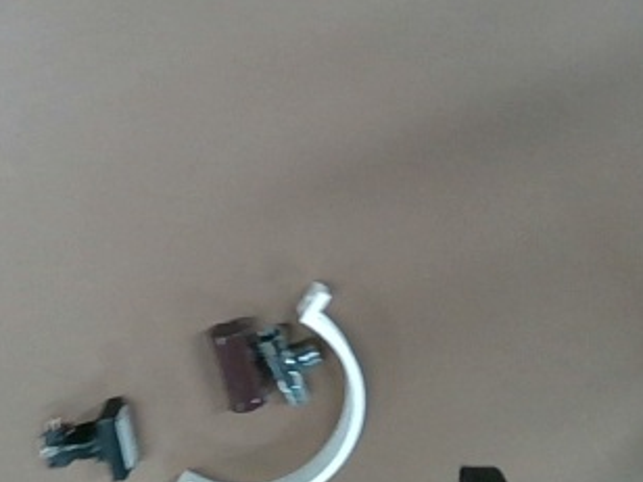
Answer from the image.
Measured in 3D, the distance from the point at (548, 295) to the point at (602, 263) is 4.9 centimeters.
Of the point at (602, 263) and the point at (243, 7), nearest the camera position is the point at (243, 7).
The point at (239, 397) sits 58.3 centimeters from the camera.
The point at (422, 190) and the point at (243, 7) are 18.4 centimeters apart.
